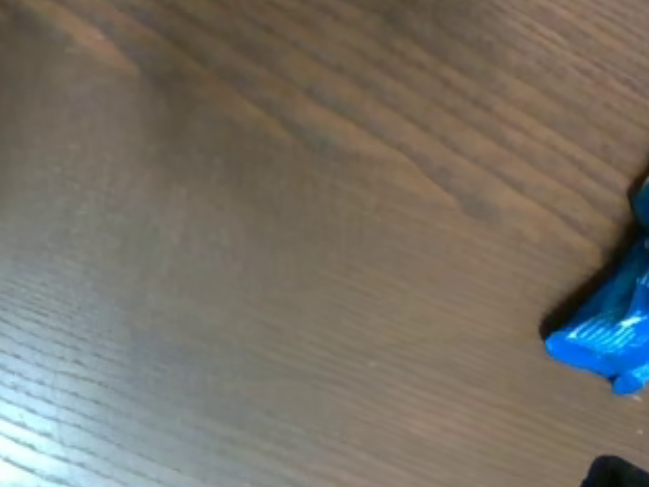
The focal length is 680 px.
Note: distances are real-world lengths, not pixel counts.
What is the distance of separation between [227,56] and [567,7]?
0.552 feet

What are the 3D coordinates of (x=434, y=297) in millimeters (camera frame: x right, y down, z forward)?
(51, 26, 327)

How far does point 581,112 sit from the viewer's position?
0.344 metres

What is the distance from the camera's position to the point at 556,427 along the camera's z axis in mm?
350

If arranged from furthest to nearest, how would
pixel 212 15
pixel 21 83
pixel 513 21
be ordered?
pixel 513 21 > pixel 212 15 > pixel 21 83

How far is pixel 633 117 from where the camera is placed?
1.157ft

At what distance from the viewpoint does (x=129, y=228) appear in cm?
28.5

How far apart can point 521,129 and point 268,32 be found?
13.0 cm

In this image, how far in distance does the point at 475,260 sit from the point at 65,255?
0.623 ft

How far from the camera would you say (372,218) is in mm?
316

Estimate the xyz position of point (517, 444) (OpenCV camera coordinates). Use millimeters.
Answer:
(94, 100, 344)

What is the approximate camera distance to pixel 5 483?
0.275m

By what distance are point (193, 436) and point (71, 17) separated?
0.189 meters

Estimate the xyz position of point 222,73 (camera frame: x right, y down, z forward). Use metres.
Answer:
(-0.045, -0.074, 0.293)

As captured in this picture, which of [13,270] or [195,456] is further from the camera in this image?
[195,456]

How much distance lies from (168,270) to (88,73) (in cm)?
9.1

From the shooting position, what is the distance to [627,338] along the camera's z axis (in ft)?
1.055

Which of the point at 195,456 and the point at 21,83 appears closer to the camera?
the point at 21,83

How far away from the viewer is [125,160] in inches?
11.14

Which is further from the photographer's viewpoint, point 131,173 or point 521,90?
point 521,90

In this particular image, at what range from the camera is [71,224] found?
278mm

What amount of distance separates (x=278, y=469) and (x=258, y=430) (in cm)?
2.2

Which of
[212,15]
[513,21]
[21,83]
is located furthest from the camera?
[513,21]
